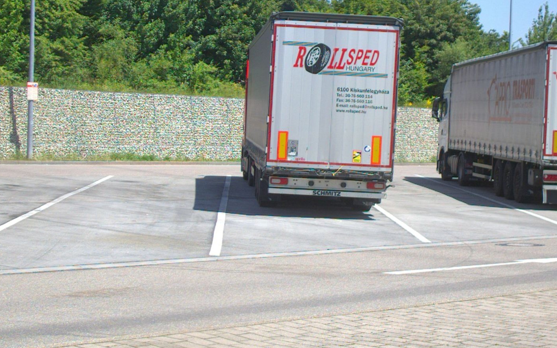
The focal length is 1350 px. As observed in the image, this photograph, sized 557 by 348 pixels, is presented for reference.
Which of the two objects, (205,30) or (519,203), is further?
(205,30)

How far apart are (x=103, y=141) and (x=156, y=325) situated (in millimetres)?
39867

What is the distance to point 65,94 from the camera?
49648mm

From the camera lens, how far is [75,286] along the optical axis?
47.6 feet

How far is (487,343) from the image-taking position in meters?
9.89

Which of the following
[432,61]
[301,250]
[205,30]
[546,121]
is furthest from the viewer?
[432,61]

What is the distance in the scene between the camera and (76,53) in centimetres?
5245

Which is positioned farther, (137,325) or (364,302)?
(364,302)

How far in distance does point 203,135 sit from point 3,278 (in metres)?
39.2

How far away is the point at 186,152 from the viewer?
53.6m

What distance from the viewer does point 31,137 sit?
48319 millimetres

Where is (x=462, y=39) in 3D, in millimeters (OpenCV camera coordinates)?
(9789, -7094, 72111)

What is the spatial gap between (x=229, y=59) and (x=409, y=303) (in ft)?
155

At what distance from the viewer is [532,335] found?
10326 mm

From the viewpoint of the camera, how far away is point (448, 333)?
10.3 meters

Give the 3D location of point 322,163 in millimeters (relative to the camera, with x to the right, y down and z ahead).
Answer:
(873, -215, 26674)

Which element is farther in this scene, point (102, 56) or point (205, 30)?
point (205, 30)

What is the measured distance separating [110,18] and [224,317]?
4468cm

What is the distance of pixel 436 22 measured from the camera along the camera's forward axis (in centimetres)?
7068

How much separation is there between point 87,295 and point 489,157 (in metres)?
29.2

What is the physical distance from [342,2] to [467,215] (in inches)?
1721

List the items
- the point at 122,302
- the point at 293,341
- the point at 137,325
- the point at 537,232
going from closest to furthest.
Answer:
the point at 293,341, the point at 137,325, the point at 122,302, the point at 537,232

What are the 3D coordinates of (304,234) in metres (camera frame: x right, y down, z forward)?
(0.45, 1.02, 23.07)
